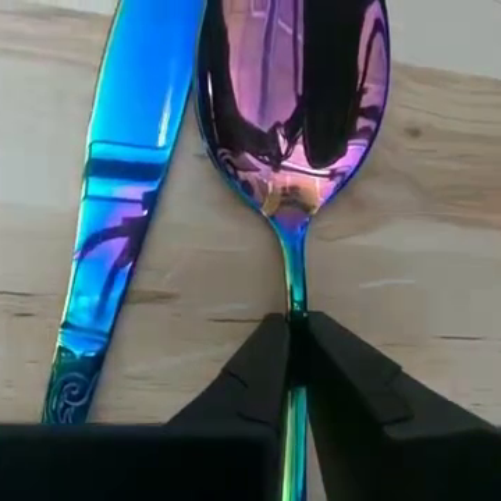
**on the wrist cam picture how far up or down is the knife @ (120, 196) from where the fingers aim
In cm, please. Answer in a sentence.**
For the arm to point straight at the knife @ (120, 196), its up/down shift in the gripper's own frame is 3.3 centimeters up.

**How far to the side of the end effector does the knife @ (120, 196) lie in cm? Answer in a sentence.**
The arm's lateral step to align the jaws with the knife @ (120, 196) is 3.8 centimeters to the left.

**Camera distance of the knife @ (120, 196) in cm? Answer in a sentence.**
In camera coordinates, the knife @ (120, 196) has a depth of 9.5 centimeters.

